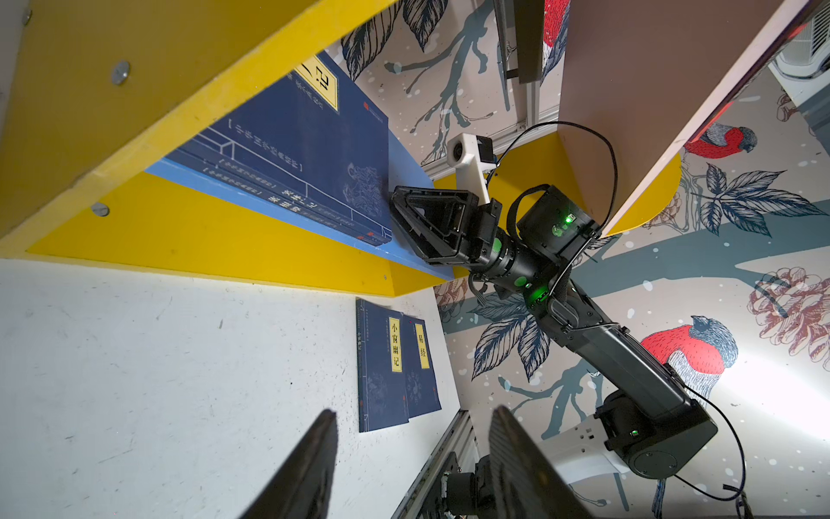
In the approach direction, what's the distance between the fingertips and the top navy book at x=298, y=148? Measure in centimetres.
13.3
Determine the vertical component, in the gripper camera image, of the top navy book at x=298, y=148's offset from the gripper's pointing line. Measure in centimetres. Use signs: + is up.
6.0
The gripper needs to line up with the top navy book at x=298, y=148; what side-to-side move does that take? Measure in centimetres. Count left as positive.
7.1
